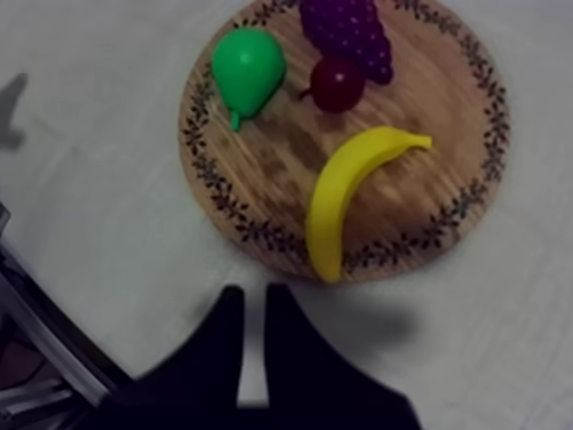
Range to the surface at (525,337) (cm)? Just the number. 33.1
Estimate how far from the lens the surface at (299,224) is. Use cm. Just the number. 37.1
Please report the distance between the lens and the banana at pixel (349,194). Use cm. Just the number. 34.6
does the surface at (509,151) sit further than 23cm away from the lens yes
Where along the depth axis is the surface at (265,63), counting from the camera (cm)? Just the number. 36.3
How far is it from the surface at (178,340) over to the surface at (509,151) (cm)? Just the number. 34.1
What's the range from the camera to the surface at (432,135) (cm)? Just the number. 37.1
